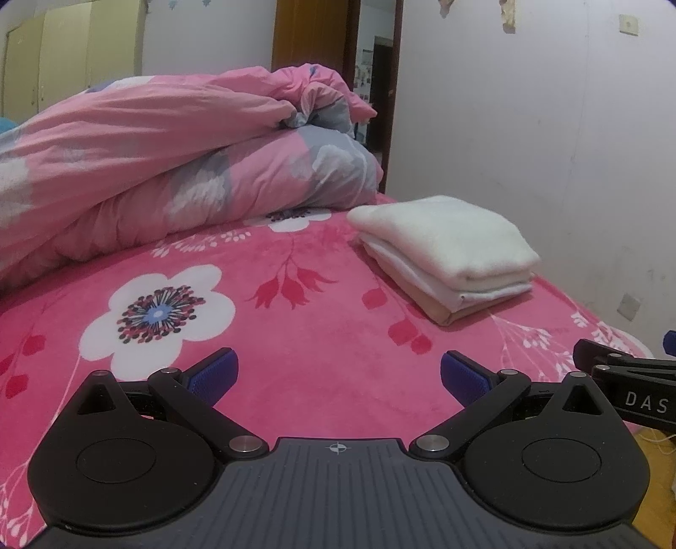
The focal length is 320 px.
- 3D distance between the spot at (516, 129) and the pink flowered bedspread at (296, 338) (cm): 129
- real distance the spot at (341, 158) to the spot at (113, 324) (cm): 60
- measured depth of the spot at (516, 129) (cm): 110
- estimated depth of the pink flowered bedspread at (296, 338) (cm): 40
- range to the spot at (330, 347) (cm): 38
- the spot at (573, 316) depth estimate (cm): 44
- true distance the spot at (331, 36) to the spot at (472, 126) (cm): 149
